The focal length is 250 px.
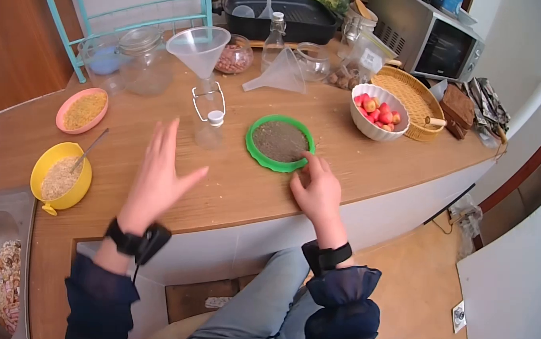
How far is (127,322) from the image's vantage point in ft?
0.900

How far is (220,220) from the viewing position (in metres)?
0.377

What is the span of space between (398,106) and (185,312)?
104.6cm

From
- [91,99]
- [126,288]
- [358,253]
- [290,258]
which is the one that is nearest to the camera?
[126,288]

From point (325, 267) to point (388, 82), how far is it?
607 millimetres

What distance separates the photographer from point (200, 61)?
312 millimetres

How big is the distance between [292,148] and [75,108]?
495 mm

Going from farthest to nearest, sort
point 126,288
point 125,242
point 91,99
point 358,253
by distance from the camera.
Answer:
point 358,253 → point 91,99 → point 126,288 → point 125,242

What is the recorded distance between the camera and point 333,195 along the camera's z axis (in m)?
0.392

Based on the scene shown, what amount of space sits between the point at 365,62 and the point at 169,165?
0.525 metres

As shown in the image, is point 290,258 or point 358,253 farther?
point 358,253

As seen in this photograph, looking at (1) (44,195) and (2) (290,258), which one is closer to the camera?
(1) (44,195)

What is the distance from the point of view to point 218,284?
970 millimetres

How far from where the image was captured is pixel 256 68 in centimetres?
61.2

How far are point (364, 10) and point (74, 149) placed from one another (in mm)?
922

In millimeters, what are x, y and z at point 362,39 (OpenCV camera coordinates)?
(236, -306, 503)

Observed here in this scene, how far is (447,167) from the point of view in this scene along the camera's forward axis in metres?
0.511

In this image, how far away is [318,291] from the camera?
1.193ft

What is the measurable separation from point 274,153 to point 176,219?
21.0cm

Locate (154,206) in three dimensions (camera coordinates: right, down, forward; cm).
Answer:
(-14.3, 4.7, 27.8)

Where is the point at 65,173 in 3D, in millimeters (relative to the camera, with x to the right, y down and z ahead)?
(-365, 9, 325)

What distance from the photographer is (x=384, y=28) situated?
0.735 metres
